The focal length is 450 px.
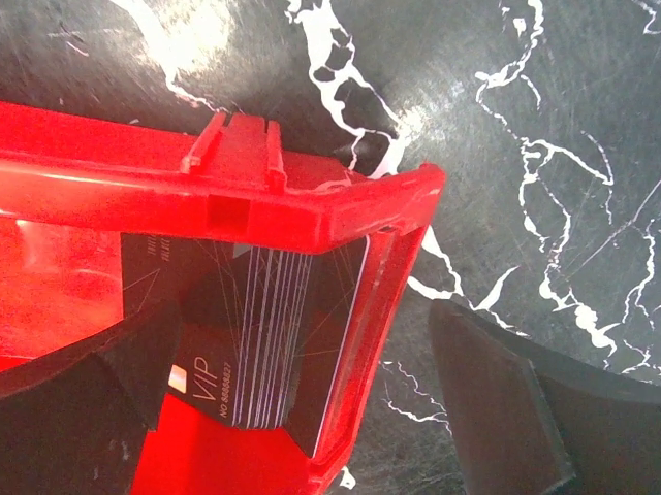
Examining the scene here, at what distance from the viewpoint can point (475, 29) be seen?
5.50 inches

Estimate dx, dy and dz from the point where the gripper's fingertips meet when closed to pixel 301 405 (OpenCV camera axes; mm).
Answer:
(5, 34, 1)

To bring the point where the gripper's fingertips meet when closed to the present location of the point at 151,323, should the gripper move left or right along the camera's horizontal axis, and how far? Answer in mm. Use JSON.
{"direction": "left", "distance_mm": 34}

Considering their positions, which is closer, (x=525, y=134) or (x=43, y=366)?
(x=43, y=366)

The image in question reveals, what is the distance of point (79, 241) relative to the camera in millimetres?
154

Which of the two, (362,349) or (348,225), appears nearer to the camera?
(348,225)

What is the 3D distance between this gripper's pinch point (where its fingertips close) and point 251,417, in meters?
0.04

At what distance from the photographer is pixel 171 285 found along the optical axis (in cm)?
14.9

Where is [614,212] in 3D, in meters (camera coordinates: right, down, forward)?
(0.108, -0.013, 0.175)

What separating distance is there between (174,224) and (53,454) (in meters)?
0.04

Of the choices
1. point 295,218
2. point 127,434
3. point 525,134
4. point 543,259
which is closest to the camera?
point 295,218

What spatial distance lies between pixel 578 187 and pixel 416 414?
0.12m

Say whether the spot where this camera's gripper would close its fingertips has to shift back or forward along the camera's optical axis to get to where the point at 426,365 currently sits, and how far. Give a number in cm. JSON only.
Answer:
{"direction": "forward", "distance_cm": 5.0}

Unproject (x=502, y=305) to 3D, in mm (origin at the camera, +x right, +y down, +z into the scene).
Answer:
(71, 24, 189)

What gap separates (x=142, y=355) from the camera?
11.3 centimetres

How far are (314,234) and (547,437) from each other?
0.05m

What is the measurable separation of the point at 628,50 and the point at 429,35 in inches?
2.62

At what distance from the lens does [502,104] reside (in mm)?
151

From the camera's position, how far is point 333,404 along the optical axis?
14.3 cm

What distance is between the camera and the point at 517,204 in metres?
0.17

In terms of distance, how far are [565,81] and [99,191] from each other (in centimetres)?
14.7

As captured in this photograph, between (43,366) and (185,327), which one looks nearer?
(43,366)

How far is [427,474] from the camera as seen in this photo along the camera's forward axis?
0.763 feet

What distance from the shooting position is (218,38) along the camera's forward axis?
0.13 m

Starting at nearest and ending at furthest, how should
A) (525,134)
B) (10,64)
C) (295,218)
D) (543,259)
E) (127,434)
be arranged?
1. (295,218)
2. (127,434)
3. (10,64)
4. (525,134)
5. (543,259)

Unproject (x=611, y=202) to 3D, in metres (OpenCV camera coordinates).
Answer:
(0.106, -0.017, 0.173)

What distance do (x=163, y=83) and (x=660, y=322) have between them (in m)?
0.22
